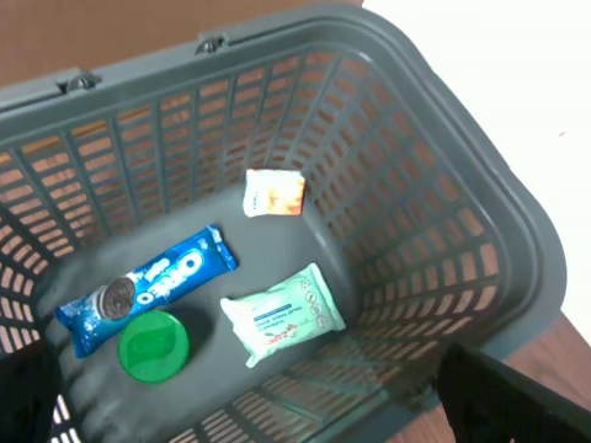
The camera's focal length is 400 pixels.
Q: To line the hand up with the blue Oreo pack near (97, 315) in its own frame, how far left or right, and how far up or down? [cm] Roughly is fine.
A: 16 to the left, 20 down
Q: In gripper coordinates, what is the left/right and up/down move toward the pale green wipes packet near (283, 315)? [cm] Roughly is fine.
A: 4 to the right, 23 down
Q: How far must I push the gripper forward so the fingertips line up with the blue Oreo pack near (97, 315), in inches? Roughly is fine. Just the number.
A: 10
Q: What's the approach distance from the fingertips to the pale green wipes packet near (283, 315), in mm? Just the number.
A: 297
